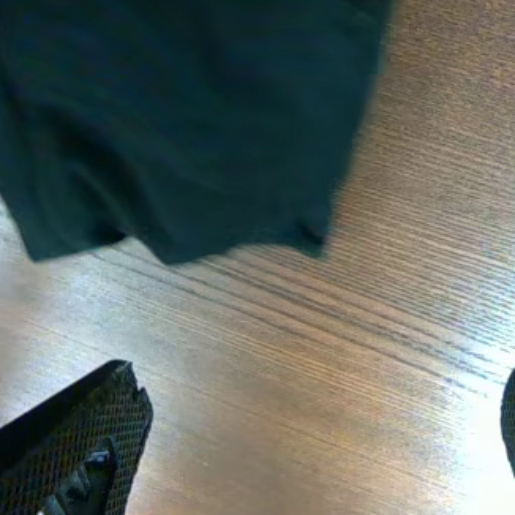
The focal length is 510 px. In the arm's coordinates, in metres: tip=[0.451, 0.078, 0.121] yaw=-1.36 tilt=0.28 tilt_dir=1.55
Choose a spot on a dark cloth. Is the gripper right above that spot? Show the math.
Dark cloth: pixel (149, 93)
Going straight down, the gripper lands at: (410, 228)
Gap right in the picture ≈ -0.105 m
Gap up in the picture ≈ 0.053 m
Picture right, in the arm's axes = (cos(yaw), sin(yaw)) = (cos(-1.36), sin(-1.36)) = (0.209, -0.978)
Picture up, in the arm's axes = (-sin(yaw), cos(yaw)) = (0.978, 0.209)
Move = gap right × picture right + gap up × picture up = -0.105 × (0.209, -0.978) + 0.053 × (0.978, 0.209) = (0.030, 0.114) m
Goal = tip + move = (0.451, 0.078) + (0.030, 0.114) = (0.481, 0.192) m
Length of the move = √(0.030² + 0.114²) = 0.118 m
Lined up (within 0.02 m)? 0.118 ≥ 0.02, so no
